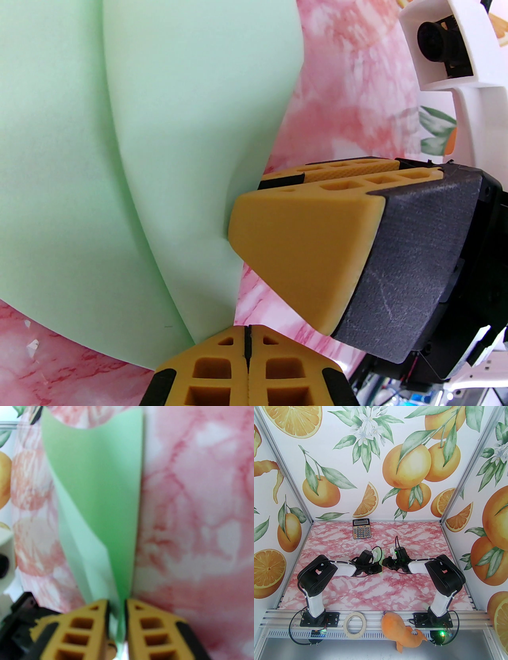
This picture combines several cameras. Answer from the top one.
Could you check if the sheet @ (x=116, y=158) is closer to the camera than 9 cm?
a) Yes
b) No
a
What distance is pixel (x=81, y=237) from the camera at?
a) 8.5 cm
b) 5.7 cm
b
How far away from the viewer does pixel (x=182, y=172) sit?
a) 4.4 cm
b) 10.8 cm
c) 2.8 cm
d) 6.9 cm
d
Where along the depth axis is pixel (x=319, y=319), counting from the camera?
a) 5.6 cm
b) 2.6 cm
a
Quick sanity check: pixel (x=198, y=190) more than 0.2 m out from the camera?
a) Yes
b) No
b
